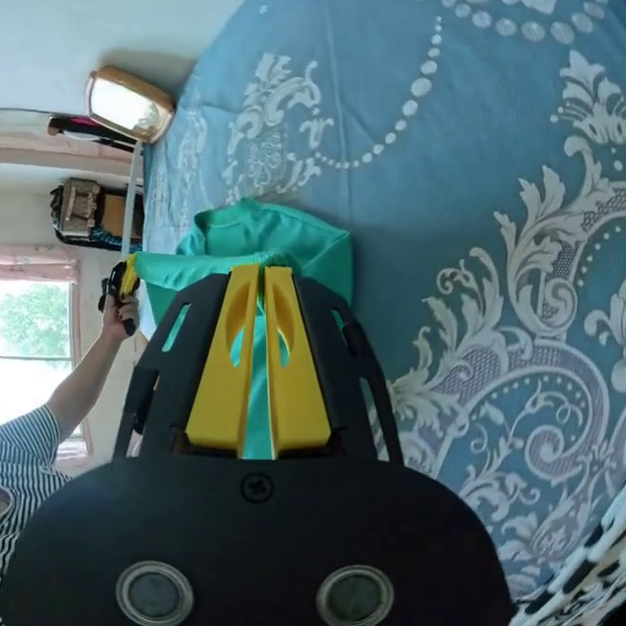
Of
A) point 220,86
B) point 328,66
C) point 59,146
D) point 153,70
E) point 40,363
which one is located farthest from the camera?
point 40,363

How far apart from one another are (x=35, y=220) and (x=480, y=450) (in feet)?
15.837

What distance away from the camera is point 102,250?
3.317m

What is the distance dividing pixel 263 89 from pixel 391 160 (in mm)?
400

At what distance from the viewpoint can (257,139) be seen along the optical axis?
0.493m

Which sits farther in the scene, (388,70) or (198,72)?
(198,72)

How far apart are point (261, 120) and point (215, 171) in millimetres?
244

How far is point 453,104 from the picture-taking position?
0.715 ft

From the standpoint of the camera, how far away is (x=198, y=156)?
76.0 cm

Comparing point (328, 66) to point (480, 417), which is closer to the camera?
point (480, 417)

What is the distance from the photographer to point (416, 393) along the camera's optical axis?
0.280m

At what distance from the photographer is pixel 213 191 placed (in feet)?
2.189

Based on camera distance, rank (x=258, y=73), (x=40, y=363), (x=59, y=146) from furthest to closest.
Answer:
1. (x=40, y=363)
2. (x=59, y=146)
3. (x=258, y=73)

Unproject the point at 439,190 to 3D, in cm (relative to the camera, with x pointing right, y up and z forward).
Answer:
(13.1, 11.6, 24.9)

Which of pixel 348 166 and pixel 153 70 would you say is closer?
pixel 348 166

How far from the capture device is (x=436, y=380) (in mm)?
264

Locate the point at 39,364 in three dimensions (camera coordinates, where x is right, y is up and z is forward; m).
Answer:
(-4.432, -1.063, 3.095)

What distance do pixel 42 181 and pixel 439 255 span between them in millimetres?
4107

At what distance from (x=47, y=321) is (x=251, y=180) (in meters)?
4.796

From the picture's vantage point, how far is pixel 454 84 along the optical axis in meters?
0.211

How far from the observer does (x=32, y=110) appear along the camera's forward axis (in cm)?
80.7

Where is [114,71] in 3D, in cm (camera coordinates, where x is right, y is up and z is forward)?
(-84.4, 106.6, 70.1)

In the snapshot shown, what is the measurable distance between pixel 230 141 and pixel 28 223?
426.5cm
